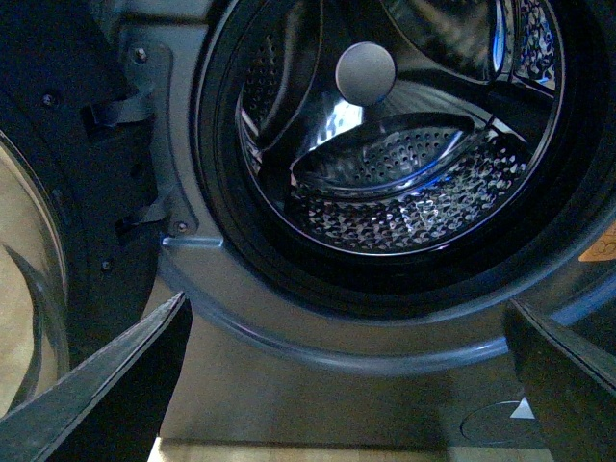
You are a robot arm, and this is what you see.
**Kindly provide the distance between the spot at [470, 74] and the spot at [80, 280]. Give it in m.**
Around 0.751 m.

**Kindly provide the distance between the spot at [574, 214] and the spot at [360, 109]. Give it in m.**
Around 0.484 m.

**Kindly provide the distance between the spot at [207, 241] and the spot at [442, 132]. Give it in m.**
Around 0.556 m.

**What's the camera's distance to the spot at [394, 93]? Give it in m.**
Around 0.754 m.

**Depth check: is the spot at [360, 109] in front of the spot at [207, 241] from the camera's point of view?**
Nope.

**By how much does the camera's distance to the spot at [470, 74] exceed its distance to the spot at [80, 280]? Give it in m.**
Around 0.467 m.

**How far away from the viewer does the spot at [442, 132] sit? Give it in m.**
Around 0.745 m.

**Along the viewing direction, how far away is the spot at [574, 214]? Give it in m.**
Around 0.366 m.

